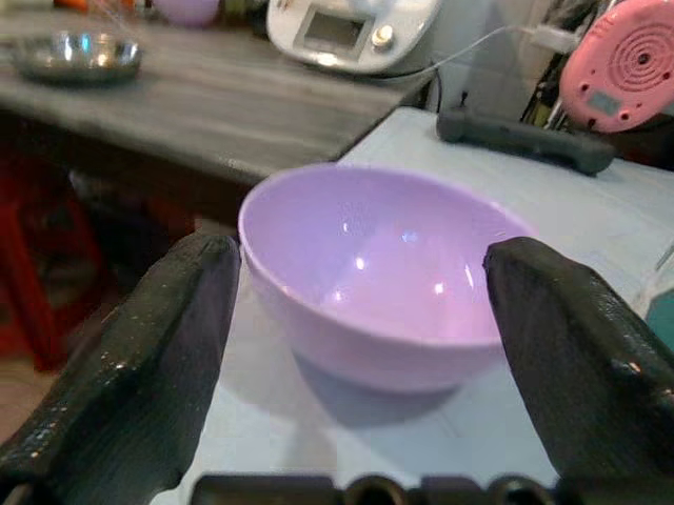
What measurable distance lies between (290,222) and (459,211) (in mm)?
98

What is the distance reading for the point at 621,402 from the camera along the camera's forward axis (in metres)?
0.06

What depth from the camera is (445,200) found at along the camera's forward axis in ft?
0.83

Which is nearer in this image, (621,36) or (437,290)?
(437,290)

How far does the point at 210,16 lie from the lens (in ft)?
2.99

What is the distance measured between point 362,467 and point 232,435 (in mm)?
53

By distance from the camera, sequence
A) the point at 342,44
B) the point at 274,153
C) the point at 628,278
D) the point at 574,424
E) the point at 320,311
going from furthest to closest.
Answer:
1. the point at 342,44
2. the point at 274,153
3. the point at 628,278
4. the point at 320,311
5. the point at 574,424

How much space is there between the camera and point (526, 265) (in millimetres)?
84

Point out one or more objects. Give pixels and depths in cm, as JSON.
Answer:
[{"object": "bowl", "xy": [378, 263], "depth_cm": 25.1}]

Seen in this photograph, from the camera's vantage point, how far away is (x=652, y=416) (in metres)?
0.06

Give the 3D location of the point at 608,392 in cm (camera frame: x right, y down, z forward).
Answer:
(3.8, 2.1, 6.0)

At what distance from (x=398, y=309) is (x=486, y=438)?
0.247 ft

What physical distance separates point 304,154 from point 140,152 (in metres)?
0.16

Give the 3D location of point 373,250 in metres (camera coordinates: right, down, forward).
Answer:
(0.022, 0.003, 0.252)

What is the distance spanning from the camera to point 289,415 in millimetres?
180

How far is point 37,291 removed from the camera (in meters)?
0.92

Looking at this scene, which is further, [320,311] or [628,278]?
[628,278]

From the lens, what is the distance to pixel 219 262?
83 mm
